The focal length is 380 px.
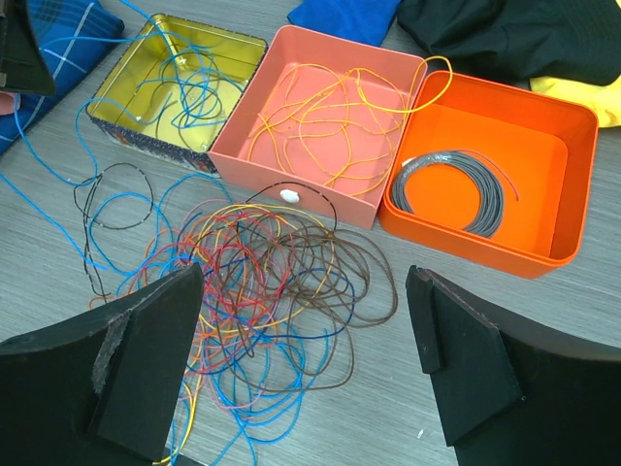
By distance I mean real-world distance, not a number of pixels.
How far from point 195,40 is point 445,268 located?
1.392 feet

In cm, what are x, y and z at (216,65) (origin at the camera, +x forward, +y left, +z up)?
(50.9, 12.8, 22.5)

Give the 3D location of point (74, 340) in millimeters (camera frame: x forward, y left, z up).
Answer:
(75, 47, -21)

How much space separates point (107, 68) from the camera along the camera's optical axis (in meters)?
0.526

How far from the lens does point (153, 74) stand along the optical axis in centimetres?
50.7

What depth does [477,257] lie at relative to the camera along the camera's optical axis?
387 mm

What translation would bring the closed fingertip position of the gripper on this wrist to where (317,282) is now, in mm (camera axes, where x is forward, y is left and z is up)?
(252, -9, -34)

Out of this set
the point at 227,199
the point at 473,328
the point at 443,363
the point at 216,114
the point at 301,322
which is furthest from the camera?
the point at 216,114

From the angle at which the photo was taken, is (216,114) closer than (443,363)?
No

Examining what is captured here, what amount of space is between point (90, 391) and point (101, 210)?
1.411 ft

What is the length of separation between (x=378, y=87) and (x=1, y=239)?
49.2 cm

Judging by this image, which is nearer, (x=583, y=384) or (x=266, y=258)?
(x=583, y=384)

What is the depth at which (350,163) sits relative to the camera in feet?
1.471

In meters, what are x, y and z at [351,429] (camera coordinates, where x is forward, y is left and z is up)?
(0.353, -0.037, -0.184)

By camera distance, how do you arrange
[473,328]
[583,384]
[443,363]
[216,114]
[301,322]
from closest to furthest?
[583,384]
[473,328]
[443,363]
[301,322]
[216,114]

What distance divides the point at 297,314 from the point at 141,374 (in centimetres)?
30.0

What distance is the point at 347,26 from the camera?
1.614ft

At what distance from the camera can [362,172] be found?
1.458 ft

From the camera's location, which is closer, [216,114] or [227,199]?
[227,199]

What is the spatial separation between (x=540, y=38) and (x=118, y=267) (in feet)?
1.760

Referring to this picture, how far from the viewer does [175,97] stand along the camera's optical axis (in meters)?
0.499

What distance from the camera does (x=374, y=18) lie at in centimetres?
49.7

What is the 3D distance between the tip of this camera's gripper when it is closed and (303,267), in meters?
0.259

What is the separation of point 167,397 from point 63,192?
1.454 feet

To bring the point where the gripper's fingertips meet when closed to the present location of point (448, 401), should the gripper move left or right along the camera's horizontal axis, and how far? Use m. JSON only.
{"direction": "right", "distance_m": 0.043}

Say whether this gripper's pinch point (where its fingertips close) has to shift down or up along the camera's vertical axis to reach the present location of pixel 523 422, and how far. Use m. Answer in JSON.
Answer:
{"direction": "down", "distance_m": 0.018}

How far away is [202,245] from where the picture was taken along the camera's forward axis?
424mm
